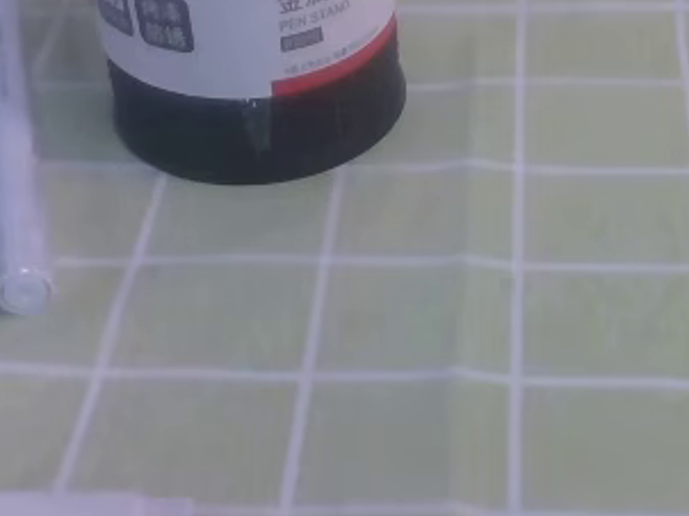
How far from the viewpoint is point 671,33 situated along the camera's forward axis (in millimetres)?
407

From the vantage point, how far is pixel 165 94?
13.82 inches

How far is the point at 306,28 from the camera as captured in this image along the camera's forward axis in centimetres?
33.8

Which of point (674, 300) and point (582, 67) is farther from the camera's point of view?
point (582, 67)

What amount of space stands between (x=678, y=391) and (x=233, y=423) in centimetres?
9.6

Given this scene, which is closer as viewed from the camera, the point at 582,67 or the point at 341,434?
the point at 341,434

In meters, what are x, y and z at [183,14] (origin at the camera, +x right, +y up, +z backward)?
(-0.037, 0.057, -0.334)

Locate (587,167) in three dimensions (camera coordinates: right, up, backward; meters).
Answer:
(0.063, 0.023, -0.360)

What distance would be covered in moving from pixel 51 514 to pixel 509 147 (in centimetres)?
16.3

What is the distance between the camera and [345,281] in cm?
33.1

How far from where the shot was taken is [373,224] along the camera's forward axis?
13.65 inches

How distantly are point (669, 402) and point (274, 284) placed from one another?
9.8 cm

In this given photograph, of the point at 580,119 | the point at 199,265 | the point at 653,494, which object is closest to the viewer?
the point at 653,494

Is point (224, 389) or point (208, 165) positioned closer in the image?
point (224, 389)

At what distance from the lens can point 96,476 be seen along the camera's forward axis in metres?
0.289

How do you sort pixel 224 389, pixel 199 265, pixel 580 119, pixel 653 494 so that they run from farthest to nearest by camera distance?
1. pixel 580 119
2. pixel 199 265
3. pixel 224 389
4. pixel 653 494

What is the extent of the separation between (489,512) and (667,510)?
3.5 centimetres

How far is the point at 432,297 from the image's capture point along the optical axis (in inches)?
12.78

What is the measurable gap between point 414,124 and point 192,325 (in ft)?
0.306

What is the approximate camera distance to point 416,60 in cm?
40.4

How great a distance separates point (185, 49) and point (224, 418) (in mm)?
94

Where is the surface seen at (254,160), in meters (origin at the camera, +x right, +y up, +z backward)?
(-0.023, 0.025, -0.358)

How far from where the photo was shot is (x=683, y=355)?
12.00 inches
